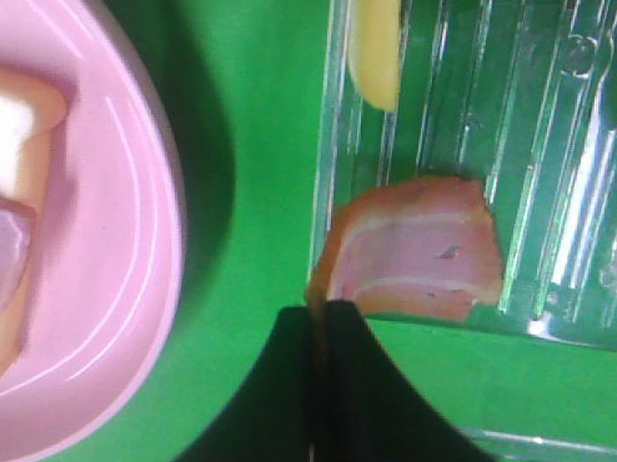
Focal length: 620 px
the point at (x=400, y=101) further from lens than the point at (x=115, y=355)
Answer in JSON.

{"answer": false}

I want to know how far the point at (x=209, y=311) is from the camera. I need it in mm. A rough figure will do. Answer in JSON.

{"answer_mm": 224}

Tell me how far into the scene the point at (x=415, y=15) sits, measured from the camera. I need it in mm. A rough figure will do. Answer in JSON.

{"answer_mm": 175}

camera to the point at (x=459, y=385) distance pls
I need it in mm. A rough figure will do. Answer in JSON.

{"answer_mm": 226}

What's the camera depth reading for the point at (x=561, y=326)? I need it in mm. A rough figure will do. Answer in JSON.

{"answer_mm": 210}

Estimate the camera's range to the point at (x=145, y=286). I need it in mm. A rough figure will do. Answer in JSON.

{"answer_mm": 203}

Taking depth into account, what's the distance between the point at (x=115, y=355) and the point at (x=145, y=286)? I need it in mm. A rough figure will do. Answer in JSON.

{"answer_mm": 30}

Give an estimate of the distance between the point at (x=459, y=385) and the point at (x=415, y=15). I need it in mm. A rough figure will do. Answer in JSON.

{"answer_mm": 128}

